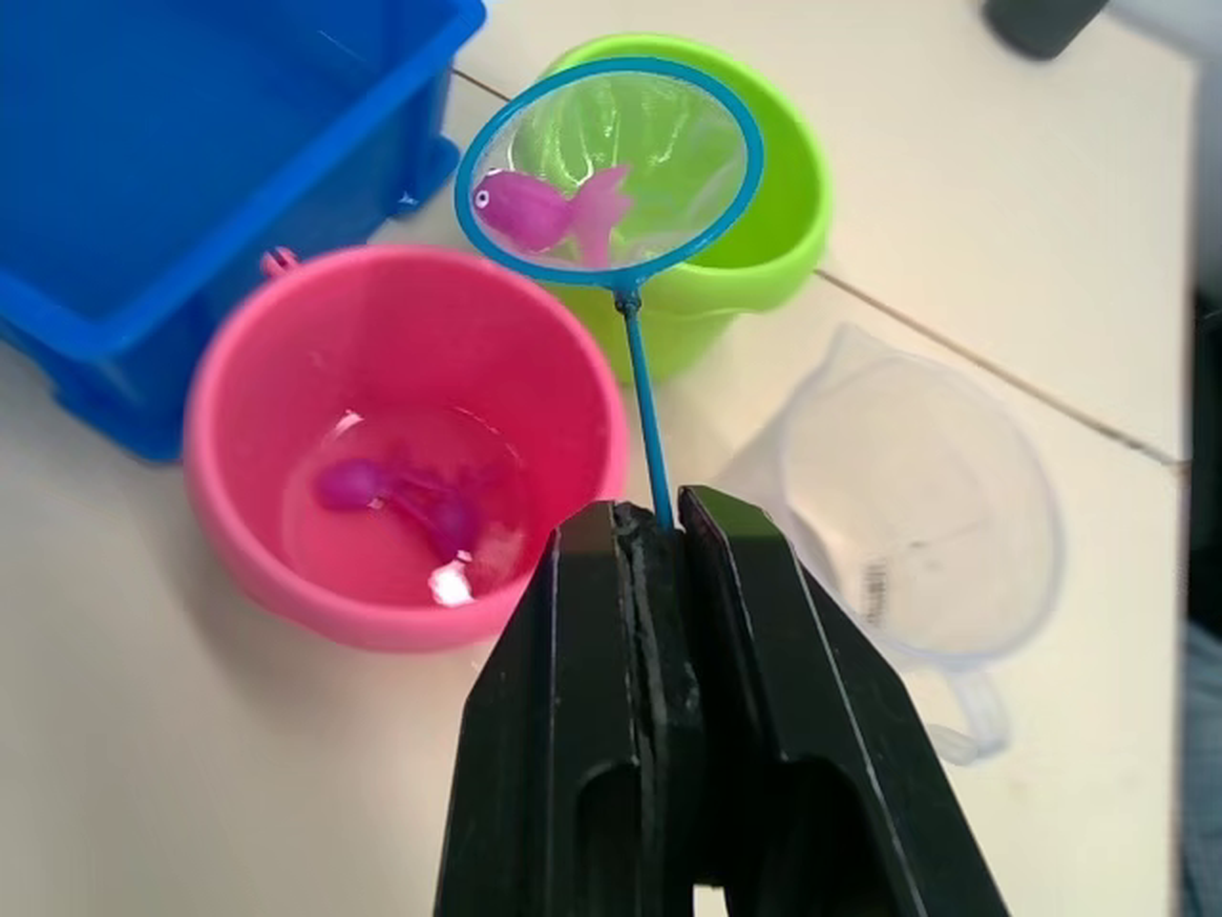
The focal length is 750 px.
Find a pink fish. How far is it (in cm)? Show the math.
Location: (520, 205)
Edges: (486, 222), (623, 216)
Apparent size = √((623 - 486)² + (222 - 216)²) = 137 px
Physical size ≈ 3.4 cm
Depth = focal length · physical size / apparent size = 750 · 3.4 / 137 = 18.6 cm
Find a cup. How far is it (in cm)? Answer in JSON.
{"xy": [426, 358], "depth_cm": 23.4}
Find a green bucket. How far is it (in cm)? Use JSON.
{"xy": [701, 304], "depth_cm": 22.4}
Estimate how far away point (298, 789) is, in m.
0.204
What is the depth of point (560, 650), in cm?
6.2
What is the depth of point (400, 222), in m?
0.295
